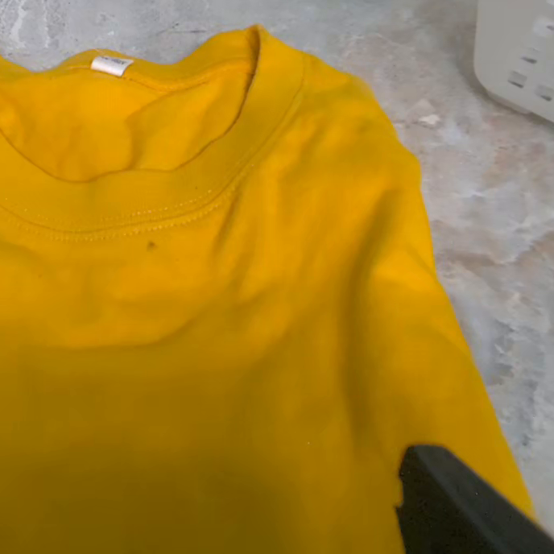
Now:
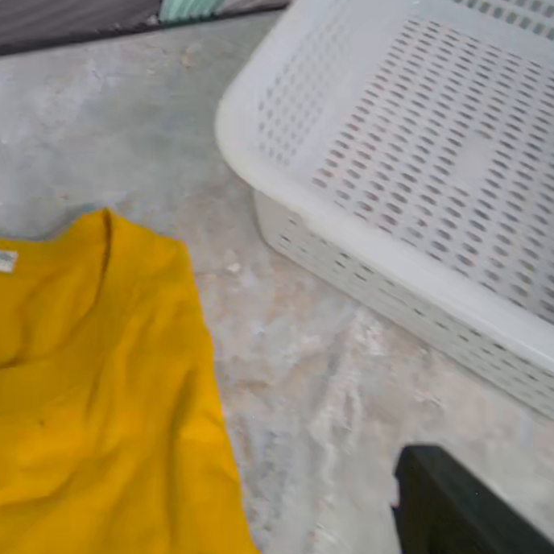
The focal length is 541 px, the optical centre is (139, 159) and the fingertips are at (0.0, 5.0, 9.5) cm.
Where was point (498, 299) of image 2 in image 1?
out of view
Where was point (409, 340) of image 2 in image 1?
out of view
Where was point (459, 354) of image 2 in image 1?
out of view
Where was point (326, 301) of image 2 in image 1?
out of view
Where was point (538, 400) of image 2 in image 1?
out of view
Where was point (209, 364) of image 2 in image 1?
[416, 189]
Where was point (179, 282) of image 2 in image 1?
[359, 100]
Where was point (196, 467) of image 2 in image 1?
[401, 321]
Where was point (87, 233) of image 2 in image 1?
[225, 50]
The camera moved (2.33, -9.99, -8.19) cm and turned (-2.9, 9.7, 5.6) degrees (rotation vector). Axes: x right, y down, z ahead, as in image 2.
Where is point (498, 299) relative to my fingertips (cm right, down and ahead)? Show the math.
In image 1: out of view, so can't triangulate
Depth ~ 21.3 cm
Right of the camera ~ 14.2 cm
Down from the camera ~ 5.2 cm
From the fingertips = (right, down, depth) - fingertips = (14.2, 5.2, 21.3) - (0.0, 5.0, 9.5) = (14.2, 0.2, 11.8) cm
If I closed now, would that point be between the fingertips? no
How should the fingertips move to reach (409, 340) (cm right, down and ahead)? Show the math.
In image 1: out of view, so can't triangulate
Depth ~ 30.2 cm
Right of the camera ~ 15.1 cm
Down from the camera ~ 9.4 cm
From the fingertips = (right, down, depth) - fingertips = (15.1, 9.4, 30.2) - (0.0, 5.0, 9.5) = (15.1, 4.4, 20.7) cm
If I closed now, would that point be between the fingertips? no
